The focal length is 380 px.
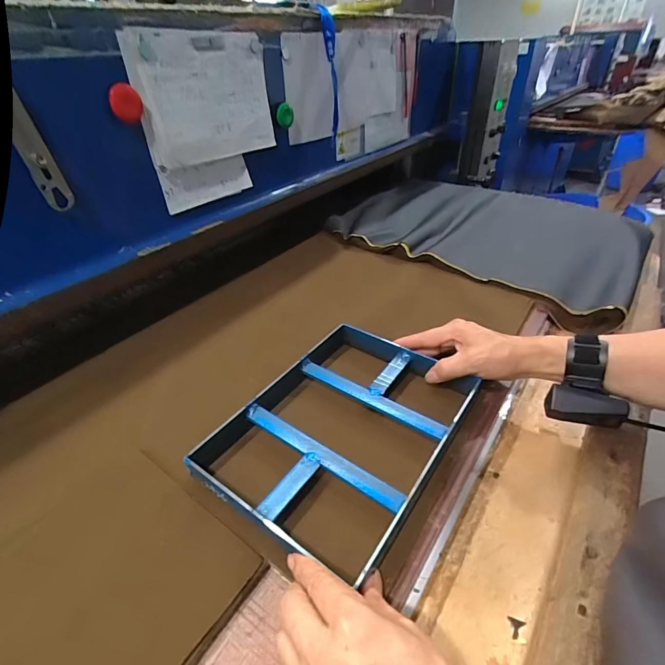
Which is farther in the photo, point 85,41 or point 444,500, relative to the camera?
point 85,41

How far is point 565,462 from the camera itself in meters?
0.427

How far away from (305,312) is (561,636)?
0.508 metres

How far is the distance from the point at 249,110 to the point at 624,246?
34.75 inches

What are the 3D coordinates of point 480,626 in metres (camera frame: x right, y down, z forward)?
(0.120, 0.240, 0.312)

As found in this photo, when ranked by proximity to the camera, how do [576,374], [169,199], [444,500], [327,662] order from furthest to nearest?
[169,199] → [576,374] → [444,500] → [327,662]

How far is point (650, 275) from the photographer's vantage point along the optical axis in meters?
0.730

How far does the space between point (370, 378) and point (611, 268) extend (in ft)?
2.642

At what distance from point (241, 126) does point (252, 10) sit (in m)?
0.157

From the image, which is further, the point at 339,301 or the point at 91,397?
the point at 339,301

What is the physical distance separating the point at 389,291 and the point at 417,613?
0.476 metres

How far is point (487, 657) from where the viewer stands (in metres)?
0.296

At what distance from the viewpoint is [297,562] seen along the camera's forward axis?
29.1 cm

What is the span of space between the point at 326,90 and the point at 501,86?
0.817 m

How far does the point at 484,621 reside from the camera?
315mm

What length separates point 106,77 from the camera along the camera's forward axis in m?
0.442

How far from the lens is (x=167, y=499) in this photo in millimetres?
366

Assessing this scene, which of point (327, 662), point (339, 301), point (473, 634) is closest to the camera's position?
point (327, 662)

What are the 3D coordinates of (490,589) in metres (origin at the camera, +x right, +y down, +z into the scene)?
(0.137, 0.223, 0.332)

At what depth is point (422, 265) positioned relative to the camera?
0.710 m

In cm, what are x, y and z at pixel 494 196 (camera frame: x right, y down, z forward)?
(41.7, -35.0, 98.3)

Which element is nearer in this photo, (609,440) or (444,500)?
(444,500)

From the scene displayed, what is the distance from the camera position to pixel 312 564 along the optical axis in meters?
0.278
